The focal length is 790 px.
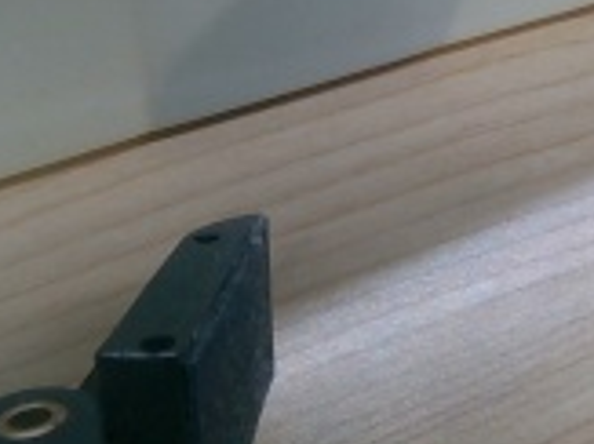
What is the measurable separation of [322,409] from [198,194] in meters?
0.043

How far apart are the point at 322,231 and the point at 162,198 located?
28 millimetres

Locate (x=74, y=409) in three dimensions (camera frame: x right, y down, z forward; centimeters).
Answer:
(-1.9, 1.6, 6.9)

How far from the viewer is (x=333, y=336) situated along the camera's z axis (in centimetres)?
12.6

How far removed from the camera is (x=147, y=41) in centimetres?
12.0

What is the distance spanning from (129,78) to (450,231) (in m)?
0.059

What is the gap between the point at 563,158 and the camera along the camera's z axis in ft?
0.479

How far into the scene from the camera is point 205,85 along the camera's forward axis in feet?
0.442

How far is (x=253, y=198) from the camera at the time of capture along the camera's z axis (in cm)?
13.8

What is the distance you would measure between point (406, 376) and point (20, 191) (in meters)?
0.070

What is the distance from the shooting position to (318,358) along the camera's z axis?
0.124m

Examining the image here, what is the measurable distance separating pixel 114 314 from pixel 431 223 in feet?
0.180

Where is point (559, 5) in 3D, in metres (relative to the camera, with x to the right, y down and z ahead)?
(0.054, -0.045, 0.158)

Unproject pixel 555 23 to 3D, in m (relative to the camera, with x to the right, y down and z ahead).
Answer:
(0.056, -0.043, 0.164)

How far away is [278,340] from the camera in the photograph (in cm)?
12.5

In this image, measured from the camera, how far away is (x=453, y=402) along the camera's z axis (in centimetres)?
12.1

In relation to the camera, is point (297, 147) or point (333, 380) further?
point (297, 147)

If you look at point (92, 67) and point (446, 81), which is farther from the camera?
point (446, 81)

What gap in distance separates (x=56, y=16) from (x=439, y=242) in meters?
0.069

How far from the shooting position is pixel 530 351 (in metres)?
0.126
